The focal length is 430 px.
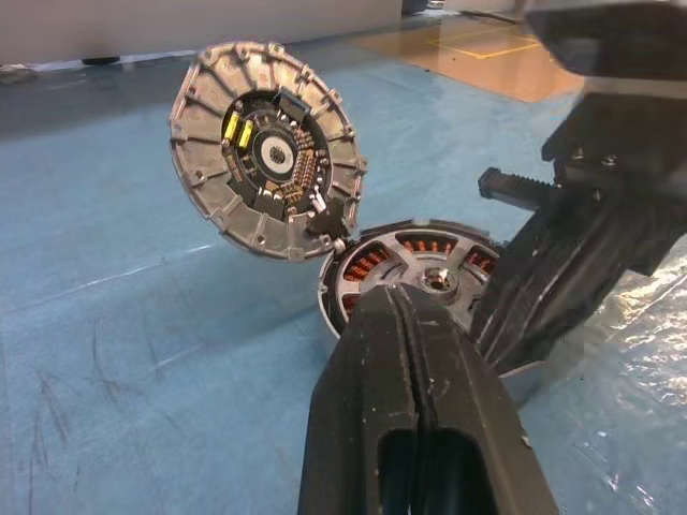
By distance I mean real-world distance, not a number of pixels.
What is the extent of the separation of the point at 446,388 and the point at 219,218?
0.115 meters

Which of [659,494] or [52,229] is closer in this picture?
[659,494]

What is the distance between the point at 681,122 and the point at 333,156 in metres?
0.125

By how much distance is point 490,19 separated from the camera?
0.794 meters

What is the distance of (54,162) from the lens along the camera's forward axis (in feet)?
1.085

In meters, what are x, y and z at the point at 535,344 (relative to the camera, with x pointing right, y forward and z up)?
(0.062, 0.136, -0.028)

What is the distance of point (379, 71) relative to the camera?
52.5cm

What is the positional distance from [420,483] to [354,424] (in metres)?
0.014

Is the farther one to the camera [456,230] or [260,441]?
[456,230]

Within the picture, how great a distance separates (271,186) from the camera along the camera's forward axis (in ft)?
0.570

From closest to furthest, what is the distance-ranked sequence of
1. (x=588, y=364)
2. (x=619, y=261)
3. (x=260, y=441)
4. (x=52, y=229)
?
(x=619, y=261) < (x=260, y=441) < (x=588, y=364) < (x=52, y=229)

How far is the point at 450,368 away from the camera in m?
0.067

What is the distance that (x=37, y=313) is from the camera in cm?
20.3

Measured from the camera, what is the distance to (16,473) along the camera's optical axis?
0.472 feet

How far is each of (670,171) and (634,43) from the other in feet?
0.132

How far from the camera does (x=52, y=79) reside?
1.641 ft

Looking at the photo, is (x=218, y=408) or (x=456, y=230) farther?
(x=456, y=230)

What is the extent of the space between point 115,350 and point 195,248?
76mm

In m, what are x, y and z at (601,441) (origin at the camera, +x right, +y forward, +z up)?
(0.096, 0.155, -0.068)

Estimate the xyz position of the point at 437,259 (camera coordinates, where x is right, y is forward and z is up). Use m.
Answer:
(0.040, 0.181, 0.000)

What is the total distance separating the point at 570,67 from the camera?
0.128 metres

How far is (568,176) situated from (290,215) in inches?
4.16

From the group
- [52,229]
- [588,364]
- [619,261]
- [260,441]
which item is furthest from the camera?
[52,229]
